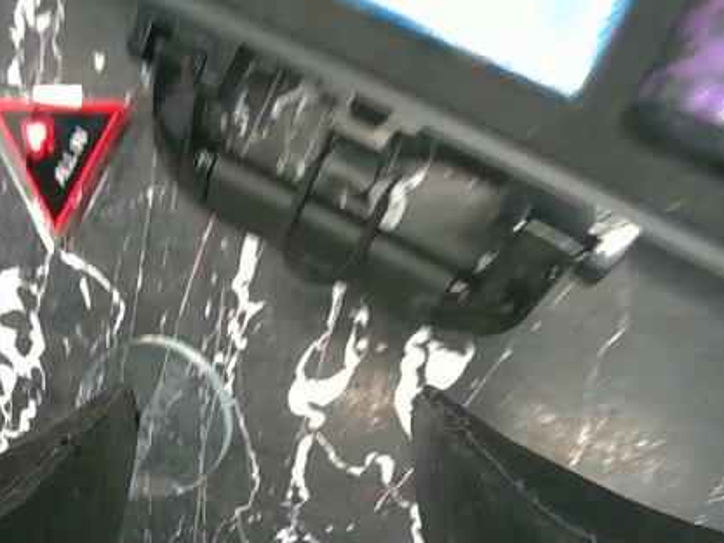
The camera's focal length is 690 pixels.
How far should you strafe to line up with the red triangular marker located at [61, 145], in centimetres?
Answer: 8 cm to the left
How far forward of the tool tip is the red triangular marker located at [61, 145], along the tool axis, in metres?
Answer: 0.14 m
